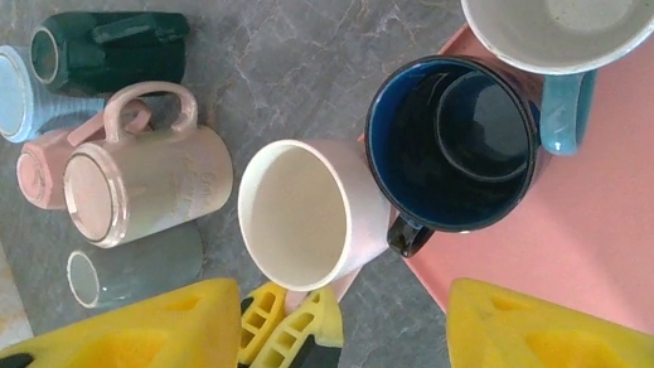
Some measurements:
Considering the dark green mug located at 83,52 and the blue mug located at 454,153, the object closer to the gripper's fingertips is the blue mug.
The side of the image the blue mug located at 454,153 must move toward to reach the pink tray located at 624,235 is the right.
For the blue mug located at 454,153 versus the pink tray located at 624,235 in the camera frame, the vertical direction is up.
